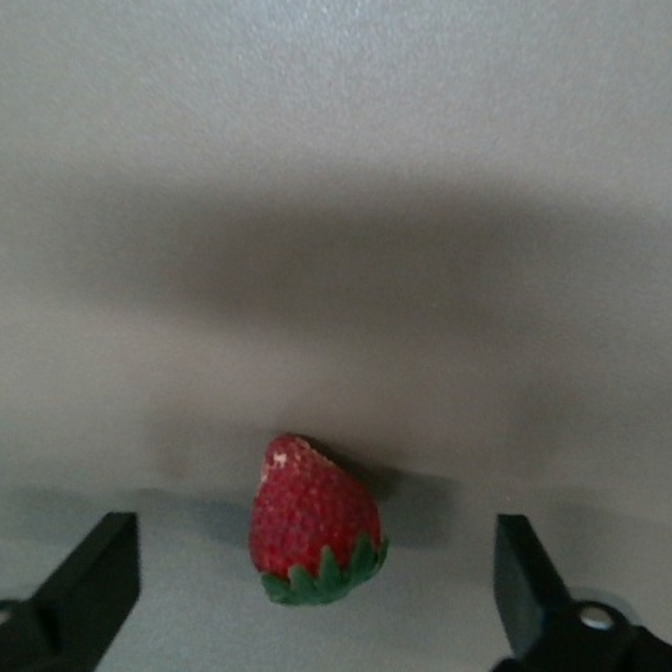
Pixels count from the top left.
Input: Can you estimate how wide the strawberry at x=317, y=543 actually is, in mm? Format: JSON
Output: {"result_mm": 28}
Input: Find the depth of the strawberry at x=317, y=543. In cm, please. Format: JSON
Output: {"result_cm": 13.2}
